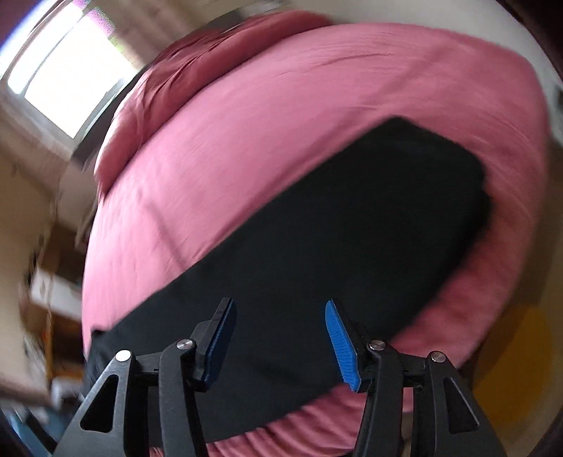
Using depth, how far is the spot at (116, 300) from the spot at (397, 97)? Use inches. about 23.6 inches
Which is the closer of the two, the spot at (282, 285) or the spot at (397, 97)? the spot at (282, 285)
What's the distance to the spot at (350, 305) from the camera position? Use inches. about 5.8 inches
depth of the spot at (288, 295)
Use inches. about 6.9 inches
